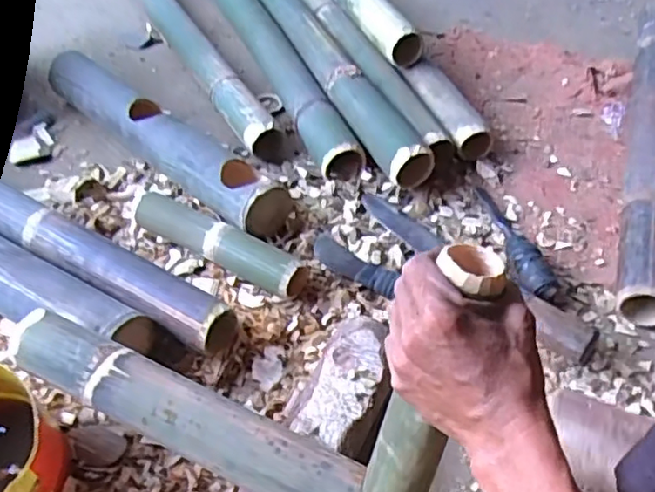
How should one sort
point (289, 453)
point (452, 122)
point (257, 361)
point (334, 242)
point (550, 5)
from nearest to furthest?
1. point (289, 453)
2. point (257, 361)
3. point (334, 242)
4. point (452, 122)
5. point (550, 5)

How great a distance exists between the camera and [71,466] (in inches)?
21.58

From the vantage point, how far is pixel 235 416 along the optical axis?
0.490 metres

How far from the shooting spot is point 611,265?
70.5cm

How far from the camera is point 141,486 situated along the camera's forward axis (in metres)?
0.536

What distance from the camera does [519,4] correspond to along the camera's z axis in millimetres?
1116

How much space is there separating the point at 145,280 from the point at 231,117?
0.308 meters

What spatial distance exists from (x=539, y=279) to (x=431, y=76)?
36.4 cm

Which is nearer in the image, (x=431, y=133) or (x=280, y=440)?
(x=280, y=440)

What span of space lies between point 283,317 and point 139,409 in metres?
0.202

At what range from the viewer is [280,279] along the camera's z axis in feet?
2.135

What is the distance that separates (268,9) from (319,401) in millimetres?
735

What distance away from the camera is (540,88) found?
934 mm

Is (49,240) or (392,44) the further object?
(392,44)

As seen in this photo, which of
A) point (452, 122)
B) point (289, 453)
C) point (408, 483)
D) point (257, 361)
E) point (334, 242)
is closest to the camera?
point (408, 483)

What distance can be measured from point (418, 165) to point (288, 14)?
16.54 inches

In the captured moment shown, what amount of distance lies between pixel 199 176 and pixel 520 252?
1.239ft

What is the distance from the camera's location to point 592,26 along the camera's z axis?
3.462ft

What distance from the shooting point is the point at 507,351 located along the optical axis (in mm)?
339

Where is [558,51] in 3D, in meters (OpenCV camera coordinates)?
(0.363, -0.305, 0.979)

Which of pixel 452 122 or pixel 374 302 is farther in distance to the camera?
pixel 452 122

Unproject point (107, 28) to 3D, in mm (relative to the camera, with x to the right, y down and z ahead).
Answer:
(-386, -381, 1094)

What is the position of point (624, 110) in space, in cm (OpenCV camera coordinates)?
(40.5, -18.5, 84.9)
